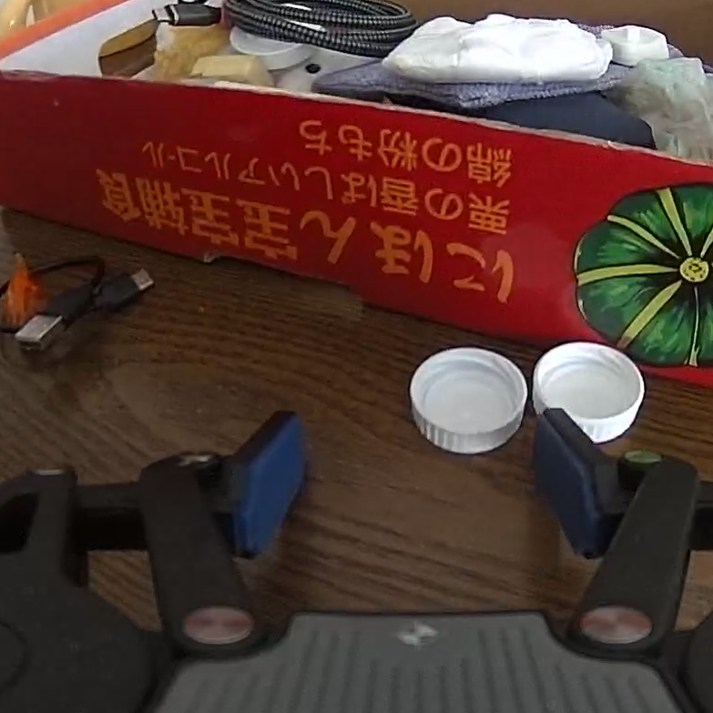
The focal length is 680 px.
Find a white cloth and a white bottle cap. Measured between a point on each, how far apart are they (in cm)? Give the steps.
White cloth: pixel (502, 46), depth: about 20.0 cm
White bottle cap: pixel (466, 396), depth: about 17.5 cm
Gap in the image plane: about 10.2 cm
Depth gap = 20.0 - 17.5 = 2.5 cm
Straight-line distance = sqrt(gap in the image plane^2 + depth gap^2) = sqrt(10.2^2 + 2.5^2) = 10.5 cm
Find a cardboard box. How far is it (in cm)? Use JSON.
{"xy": [487, 228], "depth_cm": 17.8}
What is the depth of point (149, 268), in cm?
23.3
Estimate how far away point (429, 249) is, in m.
0.190
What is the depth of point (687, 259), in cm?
16.1
